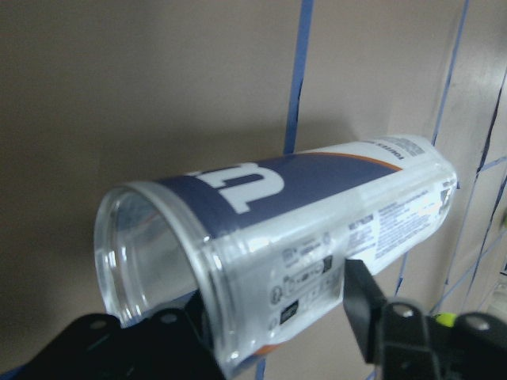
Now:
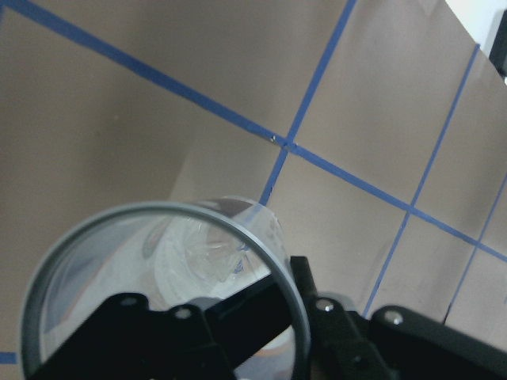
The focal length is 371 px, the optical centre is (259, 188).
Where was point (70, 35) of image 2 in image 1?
out of view
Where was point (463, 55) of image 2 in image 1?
out of view
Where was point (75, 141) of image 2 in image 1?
out of view
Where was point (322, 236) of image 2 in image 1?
[408, 52]
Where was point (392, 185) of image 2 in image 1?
out of view
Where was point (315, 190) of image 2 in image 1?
out of view
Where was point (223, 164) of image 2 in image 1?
out of view
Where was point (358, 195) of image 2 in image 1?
out of view
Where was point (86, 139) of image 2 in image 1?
out of view
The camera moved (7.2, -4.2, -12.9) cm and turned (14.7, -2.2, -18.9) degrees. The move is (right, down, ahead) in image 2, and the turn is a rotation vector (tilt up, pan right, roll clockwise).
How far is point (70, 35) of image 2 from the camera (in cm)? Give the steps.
In image 1: out of view, so can't triangulate
Estimated depth ~ 21.8 cm
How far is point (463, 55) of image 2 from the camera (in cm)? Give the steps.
In image 1: out of view, so can't triangulate
Estimated depth ~ 47.2 cm
